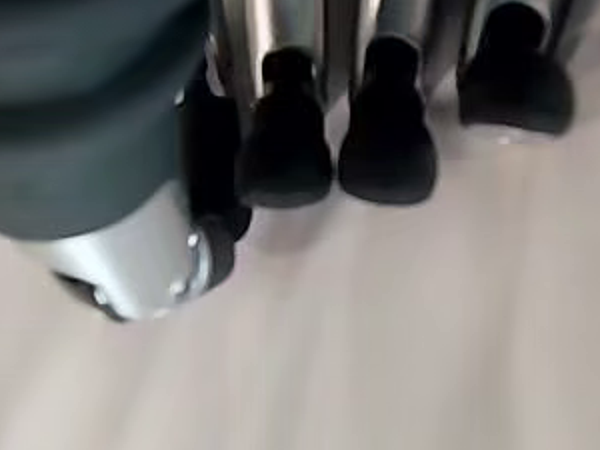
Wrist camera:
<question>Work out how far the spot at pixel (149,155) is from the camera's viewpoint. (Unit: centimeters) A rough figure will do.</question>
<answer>Close to 15cm.</answer>
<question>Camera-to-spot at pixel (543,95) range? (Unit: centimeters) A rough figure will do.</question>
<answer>12cm from the camera.</answer>
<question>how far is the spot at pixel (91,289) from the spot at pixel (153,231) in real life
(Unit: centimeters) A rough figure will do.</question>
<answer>I get 3cm.</answer>
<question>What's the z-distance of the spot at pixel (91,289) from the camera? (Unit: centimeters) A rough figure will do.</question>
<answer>Its depth is about 19cm.</answer>
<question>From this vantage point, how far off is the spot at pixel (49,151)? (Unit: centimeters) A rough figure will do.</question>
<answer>Depth: 12cm.</answer>
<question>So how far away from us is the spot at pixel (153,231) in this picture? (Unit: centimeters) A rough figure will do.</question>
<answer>I'd say 17cm.</answer>
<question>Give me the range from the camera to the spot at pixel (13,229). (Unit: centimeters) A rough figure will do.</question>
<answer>It's roughly 16cm from the lens.</answer>
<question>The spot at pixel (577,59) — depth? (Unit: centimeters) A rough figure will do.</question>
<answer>Approximately 18cm.</answer>
